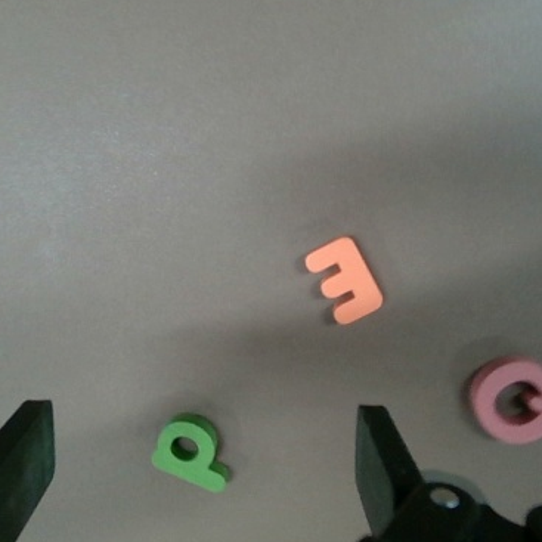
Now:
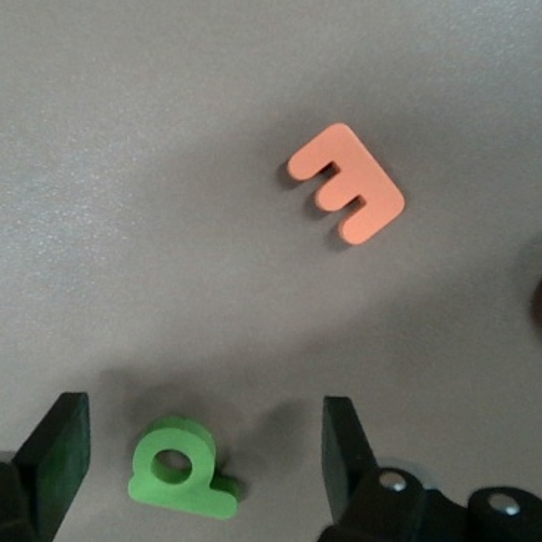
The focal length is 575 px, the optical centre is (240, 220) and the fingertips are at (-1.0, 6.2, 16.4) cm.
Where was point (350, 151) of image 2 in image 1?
[351, 258]
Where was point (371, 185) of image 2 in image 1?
[360, 285]
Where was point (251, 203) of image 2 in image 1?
[275, 278]
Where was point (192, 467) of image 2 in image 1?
[198, 452]
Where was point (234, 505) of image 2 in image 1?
[222, 484]
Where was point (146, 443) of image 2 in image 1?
[169, 429]
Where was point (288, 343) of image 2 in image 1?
[283, 380]
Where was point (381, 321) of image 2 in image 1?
[352, 379]
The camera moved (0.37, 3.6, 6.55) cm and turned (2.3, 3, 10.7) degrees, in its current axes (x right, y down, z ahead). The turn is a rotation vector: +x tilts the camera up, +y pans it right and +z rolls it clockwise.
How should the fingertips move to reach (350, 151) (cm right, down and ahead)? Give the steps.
Same point in image 1: (351, 258)
Lens distortion: small
With the camera's turn undone = (351, 258) rotated by (-2.3, -3, -10.7) degrees = (328, 262)
Parallax in y = 262 − 151 = 111 px
Pixels from centre = 262 − 220 = 42 px
Depth = (focal length × move down − pixels from centre × move ahead) ÷ parallax = (575 × 3.6 − 42 × 6.55) ÷ 111 = (2070 − 275.1) ÷ 111 = 1794.9 ÷ 111 = 16.2 cm
Right of the camera = (x − centre x) × depth ÷ focal length = (350 − 240) × 16.2 ÷ 575 = 3.1 cm
Down from the camera = (y − centre y) × depth ÷ focal length = (151 − 220) × 16.2 ÷ 575 = -1.9 cm
From the fingertips = (right, down, depth) − fingertips = (3.1, -1.9, 16.2) − (-1.0, 6.2, 16.4) = (4.1, -8.1, -0.2) cm
Between the fingers? no
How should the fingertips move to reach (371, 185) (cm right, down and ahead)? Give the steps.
Same point in image 1: (360, 285)
Lens distortion: small
With the camera's turn undone = (360, 285) rotated by (-2.3, -3, -10.7) degrees = (342, 287)
Parallax in y = 287 − 185 = 102 px
Pixels from centre = 287 − 220 = 67 px
Depth = (focal length × move down − pixels from centre × move ahead) ÷ parallax = (575 × 3.6 − 67 × 6.55) ÷ 102 = (2070 − 438.85) ÷ 102 = 1631.15 ÷ 102 = 16.0 cm
Right of the camera = (x − centre x) × depth ÷ focal length = (371 − 240) × 16.0 ÷ 575 = 3.6 cm
Down from the camera = (y − centre y) × depth ÷ focal length = (185 − 220) × 16.0 ÷ 575 = -1.0 cm
From the fingertips = (right, down, depth) − fingertips = (3.6, -1.0, 16.0) − (-1.0, 6.2, 16.4) = (4.6, -7.2, -0.4) cm
Between the fingers? no
